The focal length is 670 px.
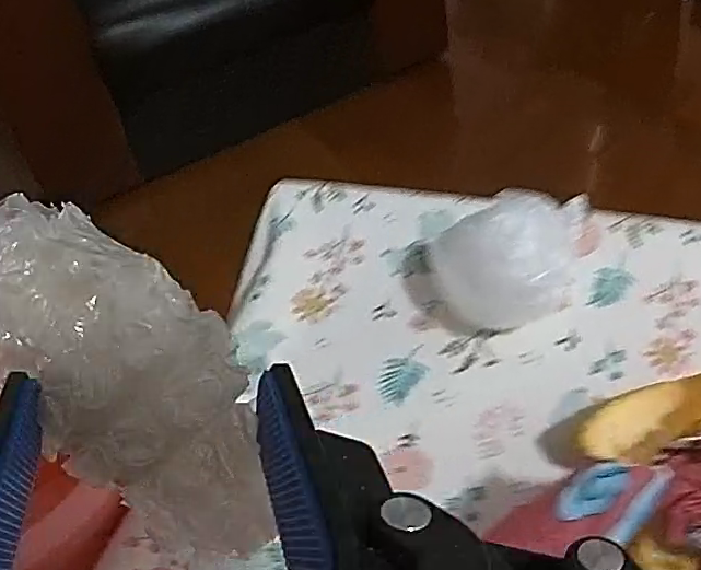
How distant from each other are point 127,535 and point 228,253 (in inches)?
33.96

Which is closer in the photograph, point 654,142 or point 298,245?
point 298,245

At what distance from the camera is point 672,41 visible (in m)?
1.40

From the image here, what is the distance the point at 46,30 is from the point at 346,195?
0.81 m

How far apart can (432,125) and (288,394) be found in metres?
1.21

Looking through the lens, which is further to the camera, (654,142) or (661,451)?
(654,142)

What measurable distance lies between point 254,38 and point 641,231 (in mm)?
933

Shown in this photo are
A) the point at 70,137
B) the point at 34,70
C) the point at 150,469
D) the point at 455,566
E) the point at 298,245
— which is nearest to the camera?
the point at 455,566

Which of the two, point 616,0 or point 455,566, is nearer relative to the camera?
point 455,566

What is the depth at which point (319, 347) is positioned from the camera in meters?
0.31

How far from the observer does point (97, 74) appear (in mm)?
1016

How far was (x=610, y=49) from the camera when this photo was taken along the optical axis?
1.40 m

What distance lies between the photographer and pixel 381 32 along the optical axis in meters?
1.27

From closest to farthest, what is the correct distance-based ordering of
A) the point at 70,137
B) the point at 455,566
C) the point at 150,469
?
the point at 455,566 → the point at 150,469 → the point at 70,137

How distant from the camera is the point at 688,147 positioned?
3.756ft

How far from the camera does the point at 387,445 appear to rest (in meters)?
0.27

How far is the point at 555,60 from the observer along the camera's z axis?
138.2 centimetres

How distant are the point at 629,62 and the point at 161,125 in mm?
1016

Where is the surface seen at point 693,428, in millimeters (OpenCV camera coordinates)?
(135, 56, 231)

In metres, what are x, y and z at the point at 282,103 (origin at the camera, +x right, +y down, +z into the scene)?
(-0.122, -0.343, 1.248)

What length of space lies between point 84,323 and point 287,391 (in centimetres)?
4.4

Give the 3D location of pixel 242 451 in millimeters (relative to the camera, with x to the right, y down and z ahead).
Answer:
(-21, 34, 134)

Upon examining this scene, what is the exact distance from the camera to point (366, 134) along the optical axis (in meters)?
1.27
